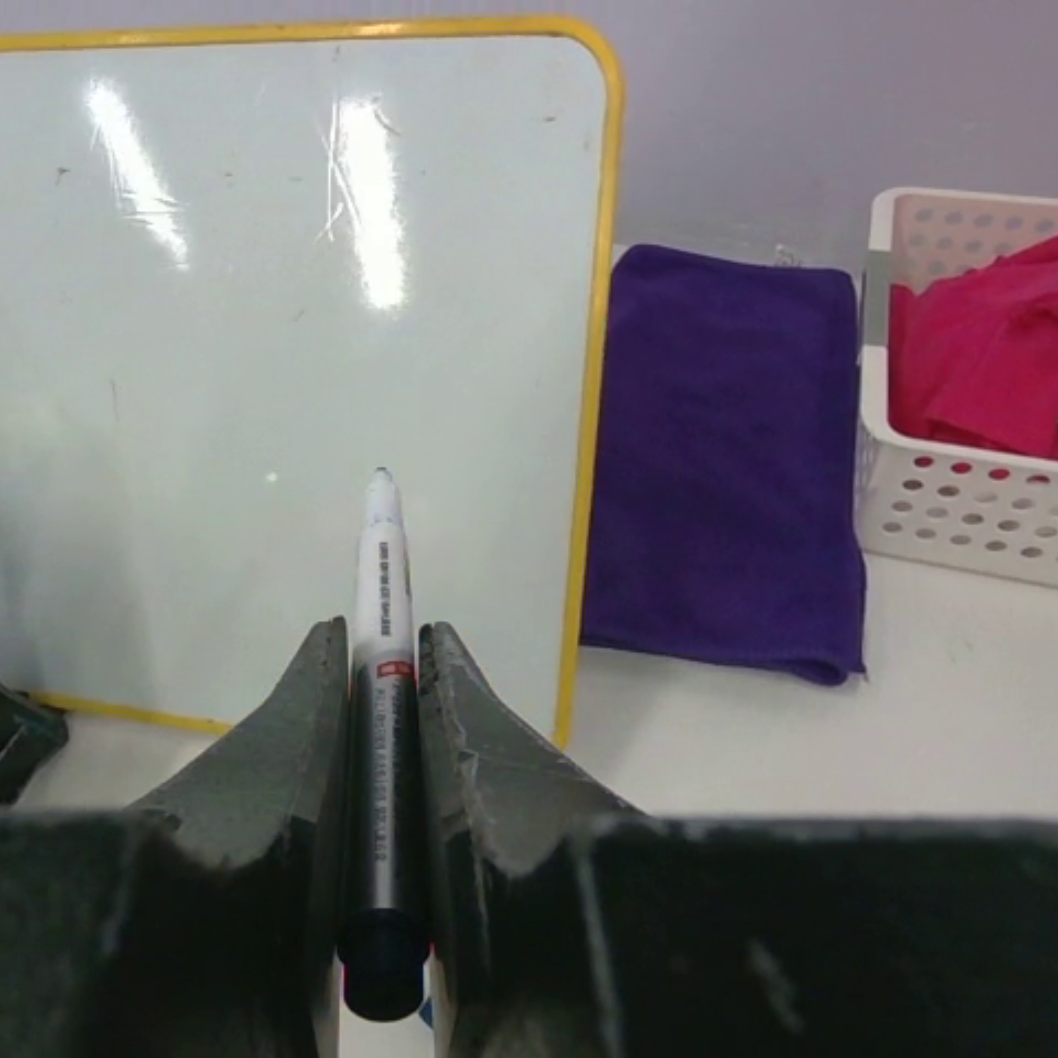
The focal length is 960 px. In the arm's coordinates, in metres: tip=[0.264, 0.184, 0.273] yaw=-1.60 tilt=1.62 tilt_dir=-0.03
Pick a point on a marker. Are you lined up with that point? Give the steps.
Marker: at (384, 891)
Spot straight below the gripper: (386, 639)
Error right in the image ~ 0.003 m
Error up in the image ~ -0.049 m
Image right, in the arm's axes = (cos(yaw), sin(yaw)) = (cos(-1.60), sin(-1.60)) = (-0.029, -1.000)
Image up, in the arm's axes = (-sin(yaw), cos(yaw)) = (1.000, -0.029)
Move = error right * image right + error up * image up = 0.003 * (-0.029, -1.000) + (-0.049) * (1.000, -0.029) = (-0.049, -0.002) m
Goal = tip + move = (0.264, 0.184) + (-0.049, -0.002) = (0.215, 0.182) m
Length of the move = sqrt((-0.049)**2 + (-0.002)**2) = 0.049 m
Lined up (within 0.02 m)? 0.049 >= 0.02, so no
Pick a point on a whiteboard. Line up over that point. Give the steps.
Whiteboard: at (203, 263)
Spot straight below the gripper: (386, 639)
Error right in the image ~ -0.082 m
Error up in the image ~ 0.231 m
Image right, in the arm's axes = (cos(yaw), sin(yaw)) = (cos(-1.60), sin(-1.60)) = (-0.029, -1.000)
Image up, in the arm's axes = (-sin(yaw), cos(yaw)) = (1.000, -0.029)
Move = error right * image right + error up * image up = -0.082 * (-0.029, -1.000) + 0.231 * (1.000, -0.029) = (0.233, 0.075) m
Goal = tip + move = (0.264, 0.184) + (0.233, 0.075) = (0.497, 0.259) m
Length of the move = sqrt(0.233**2 + 0.075**2) = 0.245 m
Lined up before the move (within 0.02 m)? 0.245 >= 0.02, so no
